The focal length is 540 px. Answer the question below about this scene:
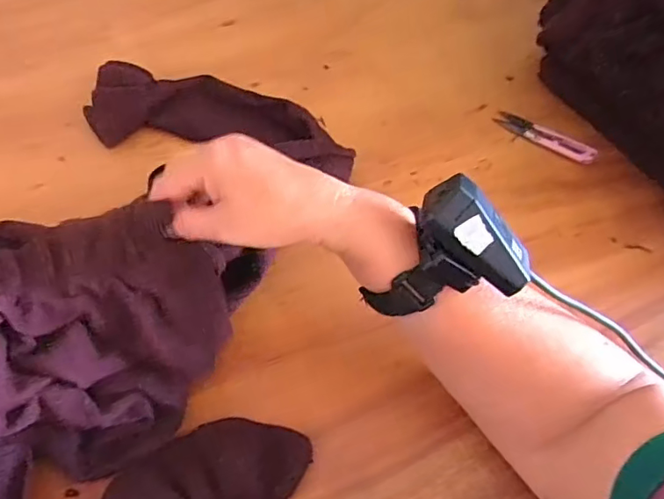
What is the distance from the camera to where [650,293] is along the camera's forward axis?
1.393 feet

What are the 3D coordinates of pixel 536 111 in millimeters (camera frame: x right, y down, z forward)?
(193, -131, 514)

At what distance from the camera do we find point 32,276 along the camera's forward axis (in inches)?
12.42

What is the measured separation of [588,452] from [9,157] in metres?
0.490

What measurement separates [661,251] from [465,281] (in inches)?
9.23

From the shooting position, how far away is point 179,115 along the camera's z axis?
1.605ft

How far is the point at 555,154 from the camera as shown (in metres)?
0.490

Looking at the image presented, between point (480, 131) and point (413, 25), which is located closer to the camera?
point (480, 131)

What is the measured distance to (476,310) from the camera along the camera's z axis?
0.315m

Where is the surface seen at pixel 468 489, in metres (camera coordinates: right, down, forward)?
(0.088, 0.155, 0.351)

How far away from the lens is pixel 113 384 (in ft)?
1.059

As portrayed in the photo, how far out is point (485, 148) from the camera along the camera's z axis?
0.494 metres

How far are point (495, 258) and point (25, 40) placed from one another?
1.618ft

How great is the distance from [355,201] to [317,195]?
0.022m

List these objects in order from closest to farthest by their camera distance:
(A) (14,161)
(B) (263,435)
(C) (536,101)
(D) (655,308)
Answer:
(B) (263,435), (D) (655,308), (A) (14,161), (C) (536,101)

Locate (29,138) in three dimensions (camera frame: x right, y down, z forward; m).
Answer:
(-0.267, -0.098, 0.479)

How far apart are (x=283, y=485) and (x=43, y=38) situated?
47.0 cm

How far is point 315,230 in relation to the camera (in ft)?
1.002

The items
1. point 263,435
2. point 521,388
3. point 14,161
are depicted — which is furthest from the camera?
point 14,161

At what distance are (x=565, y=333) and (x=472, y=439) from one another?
3.93 inches

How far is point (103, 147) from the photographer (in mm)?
480

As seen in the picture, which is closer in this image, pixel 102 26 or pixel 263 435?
pixel 263 435

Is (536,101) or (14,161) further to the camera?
(536,101)
